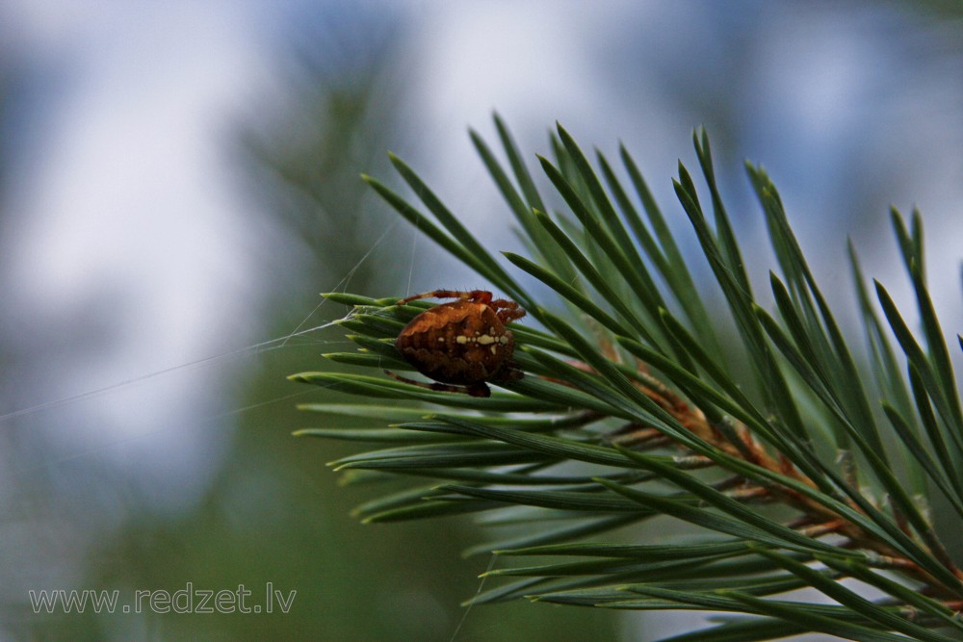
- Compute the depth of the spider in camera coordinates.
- 10.2cm
